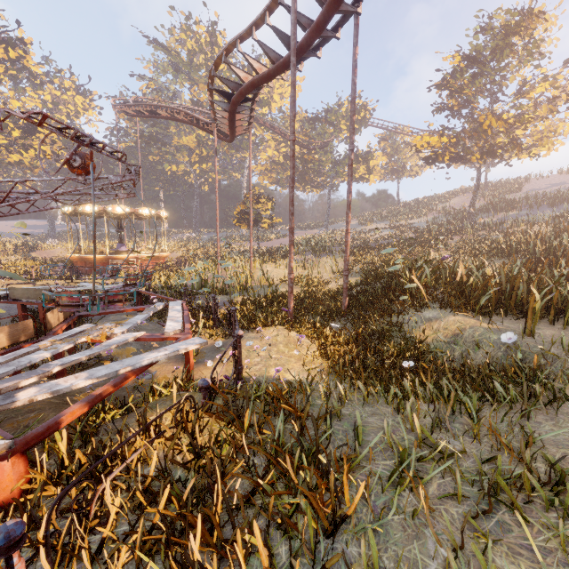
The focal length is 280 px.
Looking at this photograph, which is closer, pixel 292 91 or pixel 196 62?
pixel 292 91

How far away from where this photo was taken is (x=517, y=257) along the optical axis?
16094 millimetres

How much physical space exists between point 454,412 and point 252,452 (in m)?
2.39

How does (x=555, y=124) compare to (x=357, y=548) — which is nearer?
(x=357, y=548)

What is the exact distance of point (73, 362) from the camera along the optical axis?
393 centimetres

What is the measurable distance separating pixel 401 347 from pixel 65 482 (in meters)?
6.15

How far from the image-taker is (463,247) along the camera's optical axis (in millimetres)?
19688

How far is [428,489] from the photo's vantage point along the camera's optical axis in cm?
229

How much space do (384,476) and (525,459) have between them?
3.47ft

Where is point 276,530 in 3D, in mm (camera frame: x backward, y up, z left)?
(-2051, -1772, 61)

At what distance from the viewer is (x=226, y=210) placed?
60688mm

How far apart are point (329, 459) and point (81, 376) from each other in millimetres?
3351

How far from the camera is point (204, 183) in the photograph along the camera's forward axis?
7844 centimetres

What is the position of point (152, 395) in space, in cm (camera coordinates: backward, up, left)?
(-423, -165, 197)

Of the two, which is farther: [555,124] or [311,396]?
[555,124]

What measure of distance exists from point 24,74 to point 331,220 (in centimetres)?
6359

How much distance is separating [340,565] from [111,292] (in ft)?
15.8

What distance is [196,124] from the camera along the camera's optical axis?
2114 centimetres

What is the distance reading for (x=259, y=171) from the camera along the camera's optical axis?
186 feet

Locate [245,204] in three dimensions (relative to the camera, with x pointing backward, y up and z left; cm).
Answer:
(-3416, 966, 464)

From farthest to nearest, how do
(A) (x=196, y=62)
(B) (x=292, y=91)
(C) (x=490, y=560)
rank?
1. (A) (x=196, y=62)
2. (B) (x=292, y=91)
3. (C) (x=490, y=560)

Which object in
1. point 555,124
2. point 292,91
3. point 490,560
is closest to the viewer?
point 490,560

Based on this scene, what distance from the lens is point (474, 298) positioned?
7906 millimetres
